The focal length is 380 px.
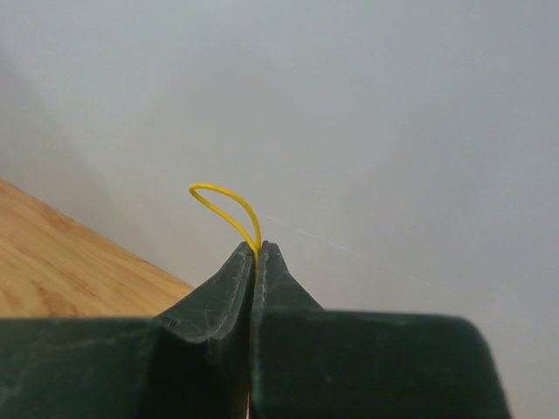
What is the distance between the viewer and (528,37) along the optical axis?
19.6 centimetres

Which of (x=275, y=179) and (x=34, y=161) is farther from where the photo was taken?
(x=34, y=161)

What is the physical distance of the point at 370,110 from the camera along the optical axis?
26.5cm

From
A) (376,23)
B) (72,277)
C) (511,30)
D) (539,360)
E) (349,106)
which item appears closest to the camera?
(511,30)

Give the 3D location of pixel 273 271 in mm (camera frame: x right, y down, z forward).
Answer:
(-2, 18, 108)

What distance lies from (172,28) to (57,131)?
0.32 metres

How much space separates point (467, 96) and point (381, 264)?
0.567 feet

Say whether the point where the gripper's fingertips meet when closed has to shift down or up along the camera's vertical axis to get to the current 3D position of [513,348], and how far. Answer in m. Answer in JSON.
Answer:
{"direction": "down", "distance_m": 0.104}

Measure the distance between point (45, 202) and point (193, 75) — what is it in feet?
1.93

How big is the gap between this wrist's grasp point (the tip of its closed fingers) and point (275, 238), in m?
0.26

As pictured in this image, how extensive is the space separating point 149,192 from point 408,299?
13.52 inches

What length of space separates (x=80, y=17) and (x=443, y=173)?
0.37m

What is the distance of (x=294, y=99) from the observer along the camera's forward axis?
291 mm

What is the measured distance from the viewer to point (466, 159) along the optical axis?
0.822 ft

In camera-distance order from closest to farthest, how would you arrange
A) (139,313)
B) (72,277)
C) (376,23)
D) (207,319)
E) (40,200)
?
(207,319)
(376,23)
(139,313)
(72,277)
(40,200)

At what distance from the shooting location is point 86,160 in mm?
537

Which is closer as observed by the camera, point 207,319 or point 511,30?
point 207,319

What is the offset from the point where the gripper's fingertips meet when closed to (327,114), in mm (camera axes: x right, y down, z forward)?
(46, -89, 136)

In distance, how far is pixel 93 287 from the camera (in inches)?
24.00

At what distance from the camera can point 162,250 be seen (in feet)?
1.93

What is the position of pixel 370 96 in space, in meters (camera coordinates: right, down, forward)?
(0.063, -0.078, 0.259)

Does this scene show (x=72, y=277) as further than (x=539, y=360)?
Yes

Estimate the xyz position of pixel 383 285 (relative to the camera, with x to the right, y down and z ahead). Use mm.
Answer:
(101, 74, 369)

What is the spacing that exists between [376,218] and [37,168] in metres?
0.62

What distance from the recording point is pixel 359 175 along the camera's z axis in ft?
0.99

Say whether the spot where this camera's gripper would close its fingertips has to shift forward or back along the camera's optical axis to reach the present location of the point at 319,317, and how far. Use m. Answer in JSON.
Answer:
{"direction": "back", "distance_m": 0.115}

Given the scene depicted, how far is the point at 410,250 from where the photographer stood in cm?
32.2
